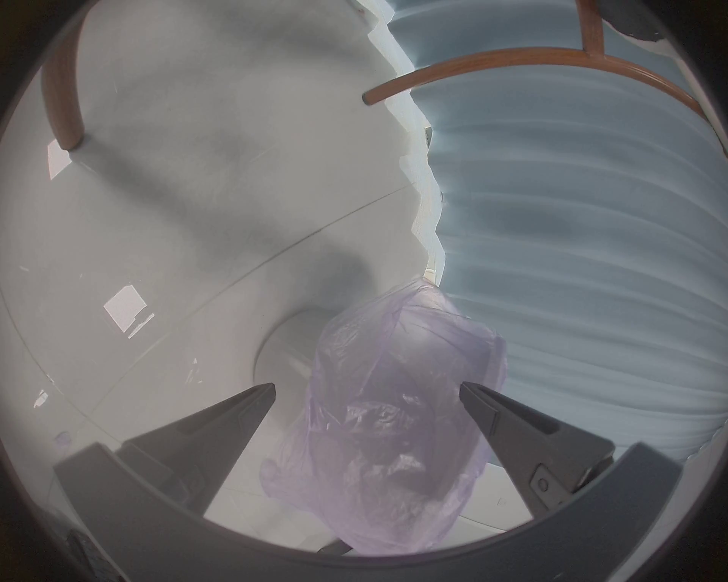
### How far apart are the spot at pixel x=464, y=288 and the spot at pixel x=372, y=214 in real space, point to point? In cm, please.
Approximately 44 centimetres

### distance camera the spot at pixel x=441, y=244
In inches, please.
Approximately 24 inches

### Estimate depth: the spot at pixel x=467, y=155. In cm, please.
Approximately 37 centimetres

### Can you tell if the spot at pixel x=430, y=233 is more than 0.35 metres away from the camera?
Yes

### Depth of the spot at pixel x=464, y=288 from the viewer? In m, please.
Approximately 0.62 metres

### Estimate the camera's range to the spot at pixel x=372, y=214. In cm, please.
Approximately 36 centimetres

